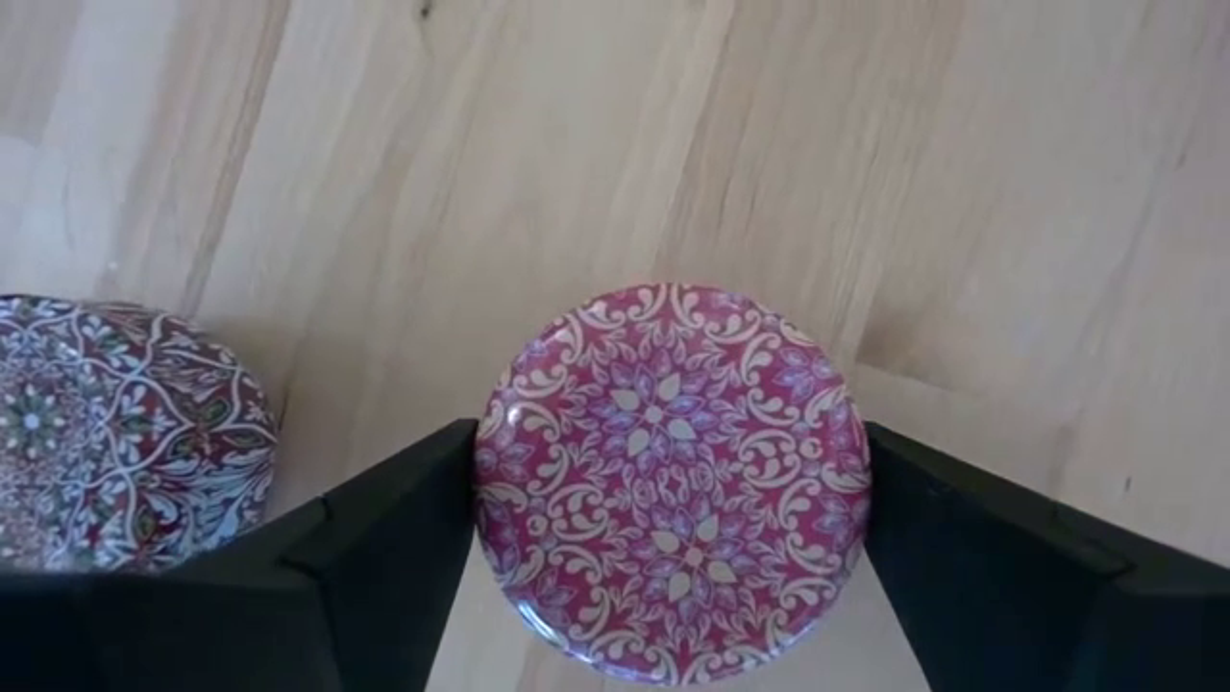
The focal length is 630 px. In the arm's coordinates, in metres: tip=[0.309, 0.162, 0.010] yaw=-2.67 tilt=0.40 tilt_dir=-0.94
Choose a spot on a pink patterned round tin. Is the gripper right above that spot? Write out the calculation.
Pink patterned round tin: pixel (669, 479)
Going straight down, the gripper lands at: (673, 448)
Offset right in the image ≈ 0.000 m
Offset up in the image ≈ -0.003 m
Image right, in the arm's axes = (cos(yaw), sin(yaw)) = (cos(-2.67), sin(-2.67)) = (-0.891, -0.454)
Image up, in the arm's axes = (-sin(yaw), cos(yaw)) = (0.454, -0.891)
Move = offset right × image right + offset up × image up = 0.000 × (-0.891, -0.454) + (-0.003) × (0.454, -0.891) = (-0.001, 0.003) m
Target = tip + move = (0.309, 0.162) + (-0.001, 0.003) = (0.308, 0.165) m
Distance to move = √((-0.001)² + 0.003²) = 0.003 m
Lined up (within 0.02 m)? 0.003 < 0.02, so yes
